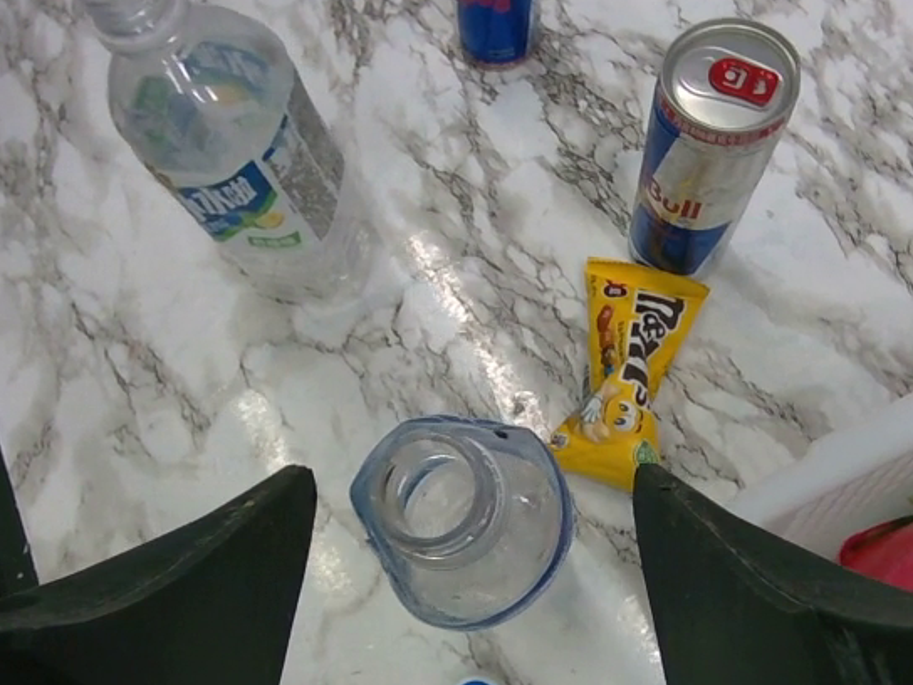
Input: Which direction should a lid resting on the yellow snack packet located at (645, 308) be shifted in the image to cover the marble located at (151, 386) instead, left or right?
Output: left
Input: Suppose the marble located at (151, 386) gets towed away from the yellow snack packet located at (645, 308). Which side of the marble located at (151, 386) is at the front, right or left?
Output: left
